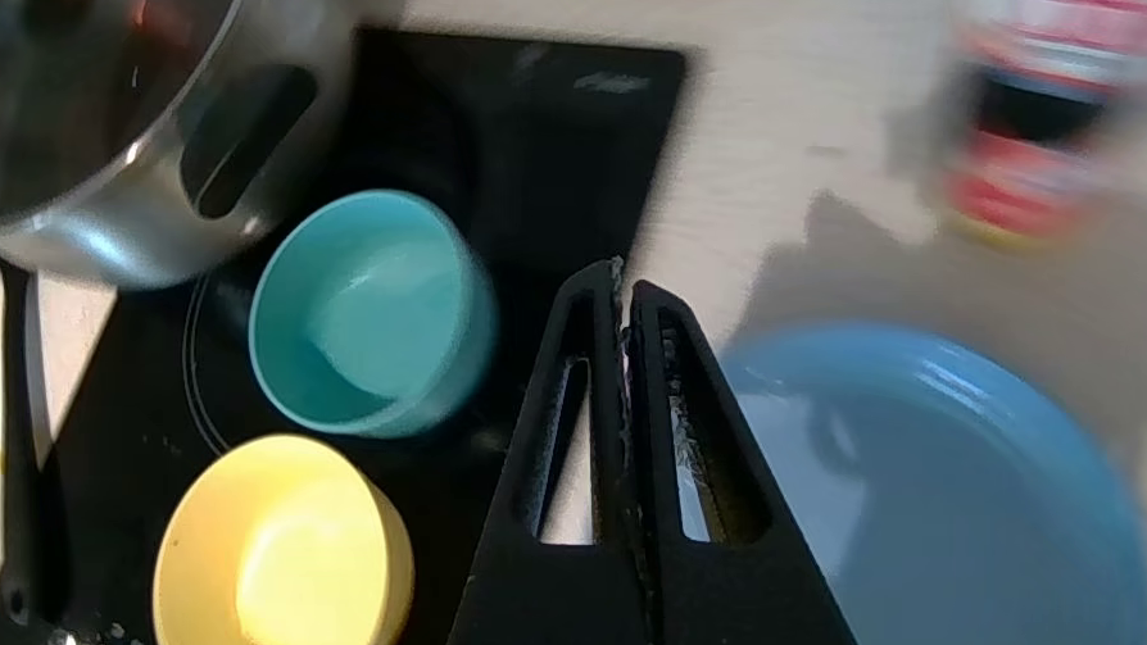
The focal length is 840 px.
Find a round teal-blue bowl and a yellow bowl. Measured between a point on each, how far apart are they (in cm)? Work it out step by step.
Round teal-blue bowl: pixel (372, 313), depth ≈ 41.7 cm
Yellow bowl: pixel (282, 582), depth ≈ 39.5 cm
Gap in the image plane ≈ 13.4 cm
Depth gap = 41.7 − 39.5 = 2.2 cm
Distance = √(gap in the image plane² + depth gap²) = √(13.4² + 2.2²) = 13.6 cm
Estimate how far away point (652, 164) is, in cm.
40.4
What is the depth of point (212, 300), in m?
0.47
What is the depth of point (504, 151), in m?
0.43
